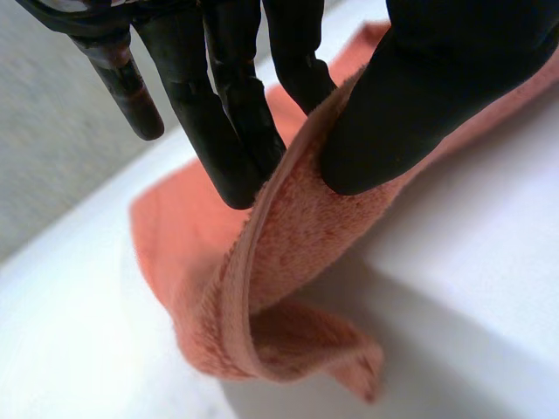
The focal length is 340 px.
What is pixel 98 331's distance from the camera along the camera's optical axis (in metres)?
0.298

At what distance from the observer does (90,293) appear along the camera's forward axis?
1.160ft

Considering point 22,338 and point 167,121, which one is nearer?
point 22,338

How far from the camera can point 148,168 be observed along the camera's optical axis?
2.053 ft

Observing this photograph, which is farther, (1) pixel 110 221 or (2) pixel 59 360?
(1) pixel 110 221

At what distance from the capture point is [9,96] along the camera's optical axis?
55.1cm

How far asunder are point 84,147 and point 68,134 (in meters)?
0.031

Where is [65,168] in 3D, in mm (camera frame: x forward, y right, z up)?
(616, -390, 79)

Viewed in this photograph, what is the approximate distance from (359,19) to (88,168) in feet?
1.968

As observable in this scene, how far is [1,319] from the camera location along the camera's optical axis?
16.83 inches

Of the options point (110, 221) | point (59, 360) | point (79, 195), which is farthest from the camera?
point (79, 195)

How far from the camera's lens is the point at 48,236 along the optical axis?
627mm

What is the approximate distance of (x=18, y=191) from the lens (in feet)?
1.941

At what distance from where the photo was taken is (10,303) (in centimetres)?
45.3

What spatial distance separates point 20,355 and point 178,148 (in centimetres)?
39.8

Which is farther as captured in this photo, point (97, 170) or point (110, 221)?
point (97, 170)

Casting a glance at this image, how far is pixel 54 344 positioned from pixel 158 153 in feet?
1.390

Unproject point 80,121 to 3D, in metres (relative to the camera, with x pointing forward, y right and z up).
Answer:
(0.608, -0.357, 0.162)

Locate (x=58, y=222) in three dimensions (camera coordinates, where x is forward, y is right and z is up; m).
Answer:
(0.633, -0.414, -0.018)

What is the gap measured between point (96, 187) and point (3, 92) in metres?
0.202

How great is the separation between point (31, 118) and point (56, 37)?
0.461 feet

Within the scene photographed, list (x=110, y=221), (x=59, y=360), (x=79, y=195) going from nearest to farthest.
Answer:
(x=59, y=360)
(x=110, y=221)
(x=79, y=195)

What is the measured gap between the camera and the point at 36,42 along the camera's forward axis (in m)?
0.549
